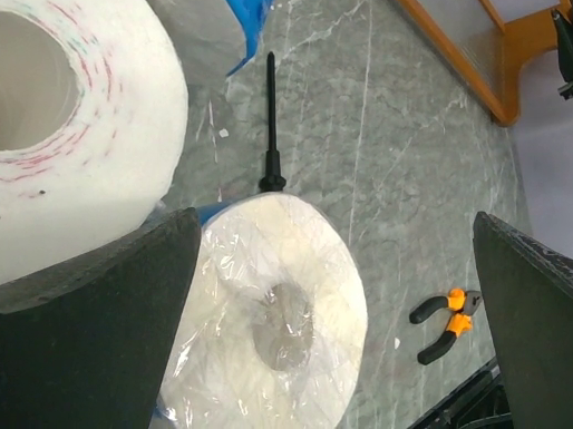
(1) right shift needed to reach the bare white roll at (x=31, y=61)?
1) Yes 2) No
Solution: 2
(2) How far ahead of your fingertips is the bare white roll at (x=31, y=61), counting only the way the gripper faces?
Solution: 0.024 m
